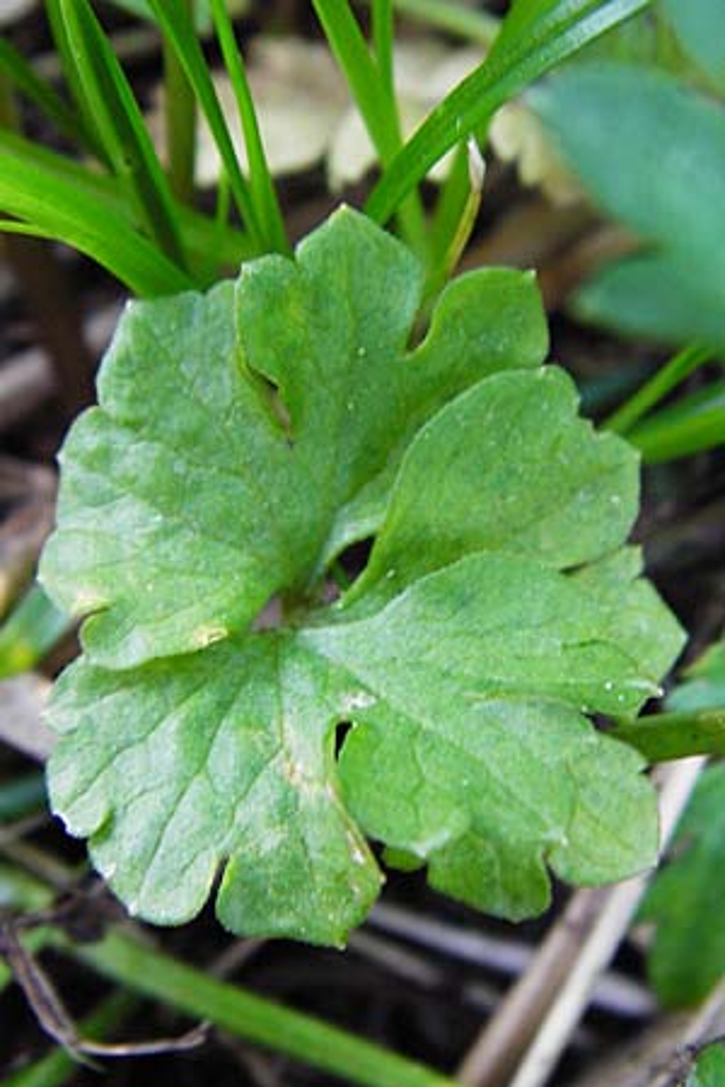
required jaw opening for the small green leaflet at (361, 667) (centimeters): 4.0
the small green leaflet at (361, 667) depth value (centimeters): 13.5
